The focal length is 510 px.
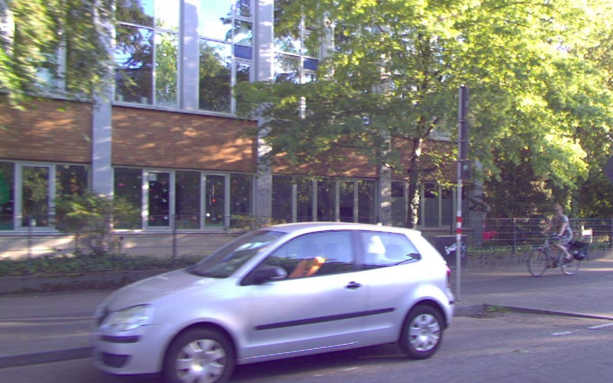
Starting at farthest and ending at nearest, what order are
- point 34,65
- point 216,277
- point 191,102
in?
point 191,102, point 34,65, point 216,277

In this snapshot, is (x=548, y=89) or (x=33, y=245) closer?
(x=548, y=89)

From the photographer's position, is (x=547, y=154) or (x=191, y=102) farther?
(x=191, y=102)

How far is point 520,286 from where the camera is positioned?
10.1 metres

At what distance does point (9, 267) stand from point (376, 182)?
38.2ft

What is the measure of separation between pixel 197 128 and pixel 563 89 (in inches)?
383

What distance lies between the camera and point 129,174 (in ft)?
57.9

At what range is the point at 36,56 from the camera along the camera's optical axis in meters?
7.84

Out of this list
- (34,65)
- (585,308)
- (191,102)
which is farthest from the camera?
(191,102)

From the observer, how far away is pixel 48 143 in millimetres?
13325

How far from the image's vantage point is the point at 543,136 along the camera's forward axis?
43.4 ft

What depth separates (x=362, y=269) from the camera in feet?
17.1

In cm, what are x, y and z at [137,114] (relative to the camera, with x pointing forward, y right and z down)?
(1435, -461, -201)

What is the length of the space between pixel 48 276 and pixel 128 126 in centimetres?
576

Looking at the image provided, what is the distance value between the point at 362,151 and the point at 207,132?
22.4 ft

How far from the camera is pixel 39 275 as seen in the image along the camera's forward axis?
940 centimetres

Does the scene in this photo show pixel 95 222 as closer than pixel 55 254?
Yes

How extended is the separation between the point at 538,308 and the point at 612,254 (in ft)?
37.4

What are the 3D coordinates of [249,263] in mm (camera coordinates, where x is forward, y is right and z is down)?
(4793, -526, 652)

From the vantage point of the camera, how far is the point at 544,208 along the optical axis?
16.9 meters

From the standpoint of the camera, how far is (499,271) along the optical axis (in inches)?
497

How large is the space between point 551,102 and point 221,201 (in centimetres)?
1233

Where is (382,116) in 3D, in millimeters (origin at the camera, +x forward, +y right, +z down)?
(10181, 1544, -1450)
